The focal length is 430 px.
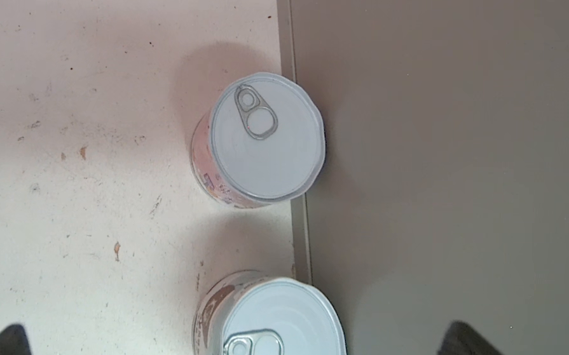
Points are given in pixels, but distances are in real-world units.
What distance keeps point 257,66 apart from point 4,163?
187 mm

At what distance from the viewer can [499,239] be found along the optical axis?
185 millimetres

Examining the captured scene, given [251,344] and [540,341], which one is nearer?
[540,341]

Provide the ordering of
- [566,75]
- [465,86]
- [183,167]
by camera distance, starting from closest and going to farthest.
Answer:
[566,75] → [465,86] → [183,167]

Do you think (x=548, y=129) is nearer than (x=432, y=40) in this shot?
Yes

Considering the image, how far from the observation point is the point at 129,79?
287mm

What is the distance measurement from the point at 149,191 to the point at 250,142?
0.083 meters

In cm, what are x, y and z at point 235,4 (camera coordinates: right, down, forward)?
(-4.0, -13.1, 32.6)

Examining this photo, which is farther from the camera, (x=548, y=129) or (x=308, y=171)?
(x=308, y=171)

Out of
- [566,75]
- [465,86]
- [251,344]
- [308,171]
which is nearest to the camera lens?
[566,75]

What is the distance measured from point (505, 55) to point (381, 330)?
5.69 inches

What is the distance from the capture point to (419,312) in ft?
0.740

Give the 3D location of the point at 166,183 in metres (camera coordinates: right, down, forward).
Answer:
(-0.082, 0.002, 0.289)

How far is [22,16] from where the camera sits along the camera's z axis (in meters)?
0.262

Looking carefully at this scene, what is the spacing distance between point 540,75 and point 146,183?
0.224 m

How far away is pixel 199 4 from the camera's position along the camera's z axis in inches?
12.38

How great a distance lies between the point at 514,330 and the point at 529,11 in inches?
4.44

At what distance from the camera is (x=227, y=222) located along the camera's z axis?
303 millimetres

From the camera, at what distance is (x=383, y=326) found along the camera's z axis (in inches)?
9.71

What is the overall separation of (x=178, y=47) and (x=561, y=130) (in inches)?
9.35

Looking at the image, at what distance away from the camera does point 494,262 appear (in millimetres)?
188

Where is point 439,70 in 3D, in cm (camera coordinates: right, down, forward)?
(7.1, -4.8, 20.4)

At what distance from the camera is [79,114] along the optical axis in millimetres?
271
